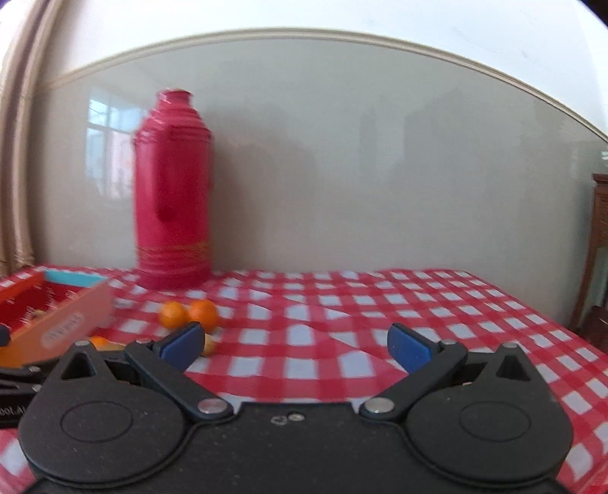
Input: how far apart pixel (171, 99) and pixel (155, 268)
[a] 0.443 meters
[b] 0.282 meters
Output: b
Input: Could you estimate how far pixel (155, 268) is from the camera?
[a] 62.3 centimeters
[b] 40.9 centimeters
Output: b
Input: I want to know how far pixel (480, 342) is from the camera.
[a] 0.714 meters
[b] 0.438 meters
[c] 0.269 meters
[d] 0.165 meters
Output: c
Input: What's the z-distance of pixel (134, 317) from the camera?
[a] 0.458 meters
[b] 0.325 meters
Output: b
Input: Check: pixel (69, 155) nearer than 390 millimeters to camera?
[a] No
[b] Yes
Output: a
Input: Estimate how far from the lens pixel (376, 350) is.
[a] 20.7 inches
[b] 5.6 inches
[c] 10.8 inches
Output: c
